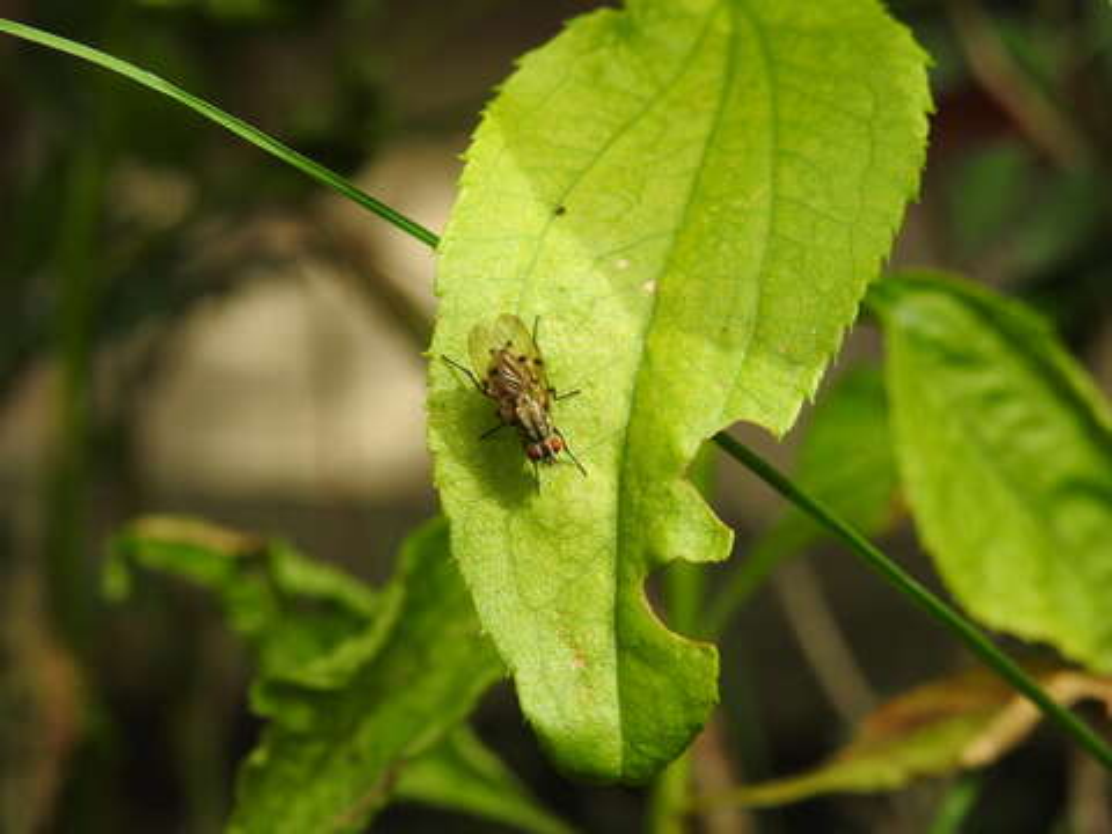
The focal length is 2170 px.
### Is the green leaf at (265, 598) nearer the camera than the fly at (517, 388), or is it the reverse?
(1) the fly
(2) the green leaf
(1)

